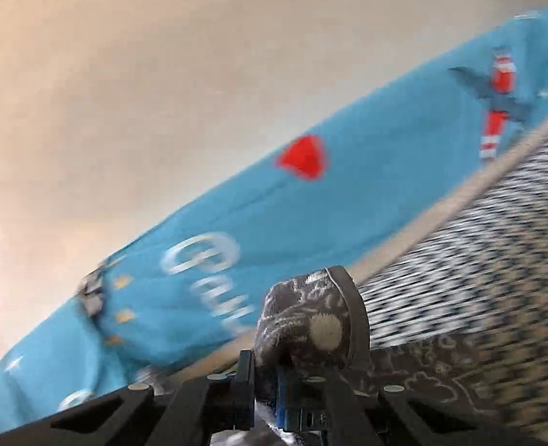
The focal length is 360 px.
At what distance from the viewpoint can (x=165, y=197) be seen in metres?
0.510

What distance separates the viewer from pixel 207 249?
1.401 ft

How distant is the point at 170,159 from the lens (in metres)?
0.505

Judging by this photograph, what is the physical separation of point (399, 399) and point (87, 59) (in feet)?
1.881

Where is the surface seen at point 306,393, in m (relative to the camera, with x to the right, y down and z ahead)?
(0.009, 0.047, 0.092)

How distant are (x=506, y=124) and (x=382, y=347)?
38.2 centimetres

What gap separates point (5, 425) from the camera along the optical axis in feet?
1.356

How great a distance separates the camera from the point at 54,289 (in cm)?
50.0

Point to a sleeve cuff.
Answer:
[307, 322]

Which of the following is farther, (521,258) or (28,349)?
(28,349)

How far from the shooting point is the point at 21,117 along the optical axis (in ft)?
1.471

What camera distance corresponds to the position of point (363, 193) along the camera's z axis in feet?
1.414

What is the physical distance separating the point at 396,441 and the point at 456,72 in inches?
20.41

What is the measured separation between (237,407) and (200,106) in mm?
480

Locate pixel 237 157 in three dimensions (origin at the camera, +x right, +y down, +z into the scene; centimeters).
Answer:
(-5.3, -9.5, 51.7)

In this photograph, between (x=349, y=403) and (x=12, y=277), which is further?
(x=12, y=277)

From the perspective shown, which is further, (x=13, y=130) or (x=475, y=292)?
(x=13, y=130)

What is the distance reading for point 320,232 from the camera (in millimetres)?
428
